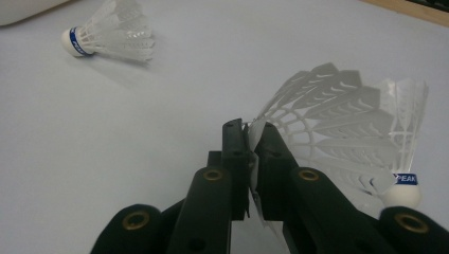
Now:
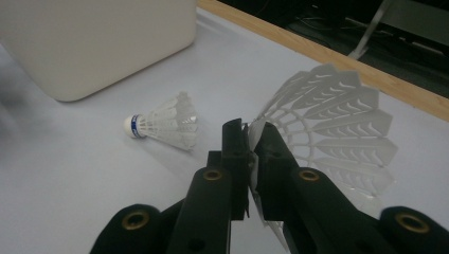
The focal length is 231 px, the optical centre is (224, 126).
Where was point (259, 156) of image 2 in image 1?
on the gripper
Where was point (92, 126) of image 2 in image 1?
[28, 50]
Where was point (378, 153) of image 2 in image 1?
moved
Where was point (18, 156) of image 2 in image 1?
out of view
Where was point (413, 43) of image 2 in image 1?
out of view
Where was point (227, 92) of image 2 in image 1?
[189, 10]
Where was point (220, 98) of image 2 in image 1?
[181, 16]
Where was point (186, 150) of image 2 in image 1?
[142, 65]
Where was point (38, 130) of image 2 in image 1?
out of view
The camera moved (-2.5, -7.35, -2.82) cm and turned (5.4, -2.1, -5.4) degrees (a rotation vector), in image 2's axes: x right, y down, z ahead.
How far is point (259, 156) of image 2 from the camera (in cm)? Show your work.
Same point in image 1: it moves with the camera, so can't triangulate
Depth ≈ 8.4 cm
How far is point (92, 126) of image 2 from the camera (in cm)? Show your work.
Same point in image 1: (28, 50)
Lens distortion: small
Corrected for the turn = (28, 50) rotated by (-5.4, 2.1, 5.4) degrees = (54, 59)
Shift in y = 59 − 126 = -67 px
Pixels from centre = 59 − 126 = -67 px
Depth = (focal length × move down − pixels from centre × move ahead) / shift = (231 × (-7.35) − (-67) × (-2.82)) / (-67) = (-1697.85 − 188.94) / (-67) = -1886.79 / (-67) = 28.2 cm
